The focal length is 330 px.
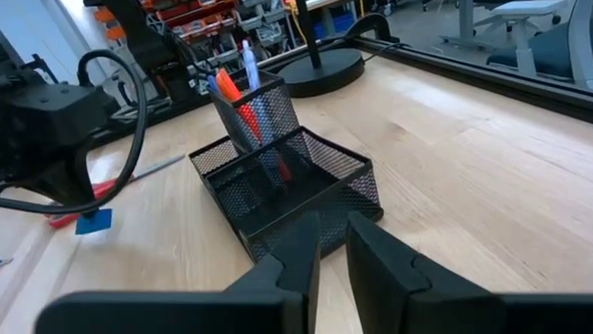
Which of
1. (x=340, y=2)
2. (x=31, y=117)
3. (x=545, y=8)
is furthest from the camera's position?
(x=340, y=2)

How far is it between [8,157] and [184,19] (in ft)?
6.664

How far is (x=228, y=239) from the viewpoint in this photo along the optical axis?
0.955 ft

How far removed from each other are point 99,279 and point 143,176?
0.609ft

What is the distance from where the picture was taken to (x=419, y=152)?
313mm

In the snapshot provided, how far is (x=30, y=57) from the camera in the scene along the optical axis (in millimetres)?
4456

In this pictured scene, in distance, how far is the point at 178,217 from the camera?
345 mm

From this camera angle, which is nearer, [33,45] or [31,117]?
[31,117]

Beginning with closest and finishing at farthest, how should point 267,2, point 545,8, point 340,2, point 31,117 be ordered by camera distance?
1. point 31,117
2. point 545,8
3. point 267,2
4. point 340,2

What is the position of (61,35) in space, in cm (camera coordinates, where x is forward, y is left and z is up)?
(459.2, 328.1, 183.3)

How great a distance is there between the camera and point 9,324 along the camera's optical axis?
28.2cm

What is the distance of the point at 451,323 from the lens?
45 mm

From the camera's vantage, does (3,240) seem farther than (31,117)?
Yes

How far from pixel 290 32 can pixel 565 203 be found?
7.279 ft

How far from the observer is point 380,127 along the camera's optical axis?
0.374 metres

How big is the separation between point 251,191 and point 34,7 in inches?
225.54

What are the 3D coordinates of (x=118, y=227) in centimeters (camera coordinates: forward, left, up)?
(36.3, 19.7, -6.7)

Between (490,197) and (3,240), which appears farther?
(3,240)

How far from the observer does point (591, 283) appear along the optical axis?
17.2cm

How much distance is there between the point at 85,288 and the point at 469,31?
320.4 centimetres

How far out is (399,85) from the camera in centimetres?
45.7

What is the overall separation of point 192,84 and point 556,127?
0.583 m

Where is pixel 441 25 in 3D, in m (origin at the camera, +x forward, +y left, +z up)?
(3.454, -1.531, 1.493)
